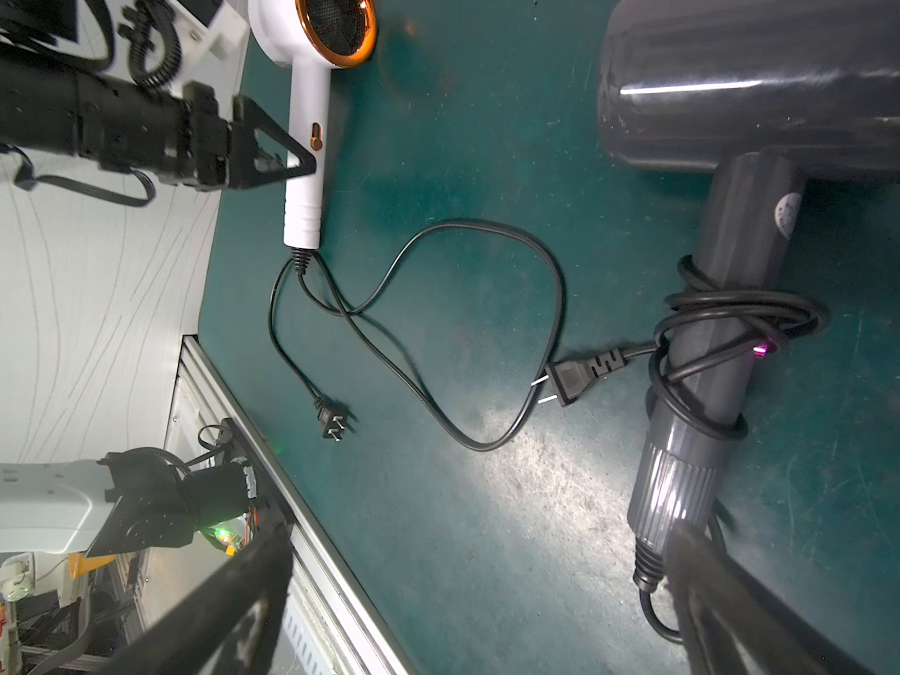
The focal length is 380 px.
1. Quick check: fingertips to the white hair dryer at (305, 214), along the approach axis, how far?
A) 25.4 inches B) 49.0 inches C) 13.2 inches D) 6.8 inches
C) 13.2 inches
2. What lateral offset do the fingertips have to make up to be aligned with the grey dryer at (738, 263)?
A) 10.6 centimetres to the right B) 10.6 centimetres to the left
A) 10.6 centimetres to the right
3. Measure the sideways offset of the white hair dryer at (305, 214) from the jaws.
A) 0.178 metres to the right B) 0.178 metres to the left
B) 0.178 metres to the left
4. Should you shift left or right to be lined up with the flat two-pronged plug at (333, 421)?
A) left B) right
A) left
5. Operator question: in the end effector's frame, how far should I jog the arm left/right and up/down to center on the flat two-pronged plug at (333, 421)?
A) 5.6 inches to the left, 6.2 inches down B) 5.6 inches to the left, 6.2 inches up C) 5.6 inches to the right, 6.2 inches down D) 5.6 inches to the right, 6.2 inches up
A) 5.6 inches to the left, 6.2 inches down
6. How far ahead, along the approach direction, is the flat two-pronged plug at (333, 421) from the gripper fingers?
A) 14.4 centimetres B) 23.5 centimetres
B) 23.5 centimetres
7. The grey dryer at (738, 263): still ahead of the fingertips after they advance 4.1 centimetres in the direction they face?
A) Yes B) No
A) Yes
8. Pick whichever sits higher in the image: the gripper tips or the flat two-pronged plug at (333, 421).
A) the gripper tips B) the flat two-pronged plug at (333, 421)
B) the flat two-pronged plug at (333, 421)
